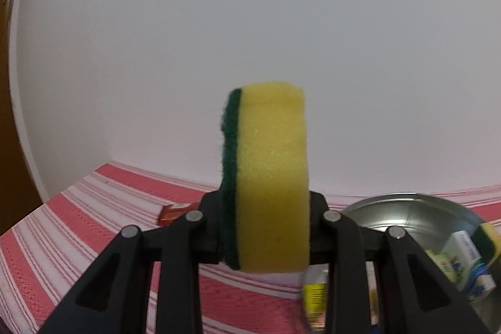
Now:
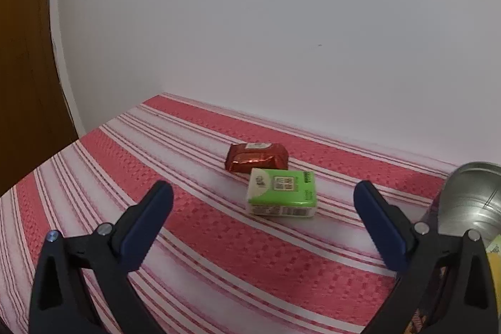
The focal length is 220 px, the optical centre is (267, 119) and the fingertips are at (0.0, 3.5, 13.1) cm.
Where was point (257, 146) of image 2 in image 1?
[180, 205]
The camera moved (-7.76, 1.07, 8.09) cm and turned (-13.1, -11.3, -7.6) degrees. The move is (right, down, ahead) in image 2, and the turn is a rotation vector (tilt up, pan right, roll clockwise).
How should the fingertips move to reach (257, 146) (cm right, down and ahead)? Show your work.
Same point in image 1: (180, 205)
Lens distortion: too large to triangulate
Estimated depth: about 30.8 cm
Right of the camera = (x - centre x) * depth / focal length = (257 - 267) * 30.8 / 220 = -1.4 cm
Down from the camera = (y - centre y) * depth / focal length = (146 - 119) * 30.8 / 220 = 3.8 cm
From the fingertips = (right, down, depth) - fingertips = (-1.4, 3.8, 30.8) - (0.0, 3.5, 13.1) = (-1.4, 0.3, 17.7) cm
Between the fingers? no
